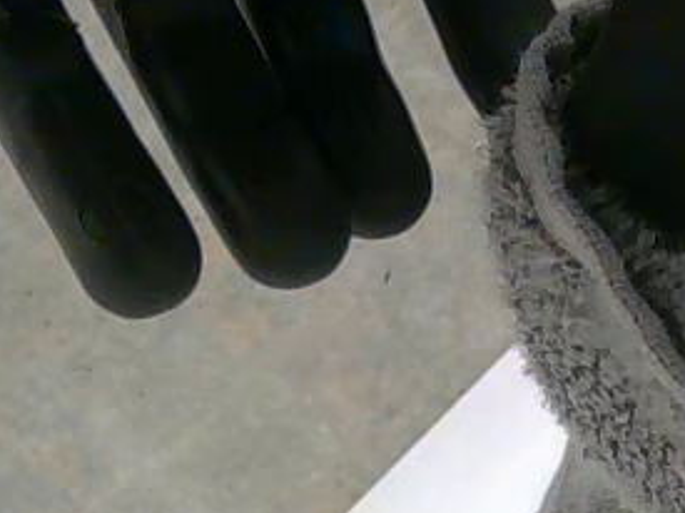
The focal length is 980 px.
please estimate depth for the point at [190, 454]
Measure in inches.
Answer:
27.1 inches
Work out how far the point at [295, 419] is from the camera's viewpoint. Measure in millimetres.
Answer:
692 millimetres
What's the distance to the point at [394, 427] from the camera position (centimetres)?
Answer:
69.8 centimetres
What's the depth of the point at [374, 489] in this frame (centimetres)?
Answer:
69.0 centimetres
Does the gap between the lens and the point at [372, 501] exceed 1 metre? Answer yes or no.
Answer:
no
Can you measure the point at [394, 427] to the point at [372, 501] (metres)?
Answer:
0.057 metres
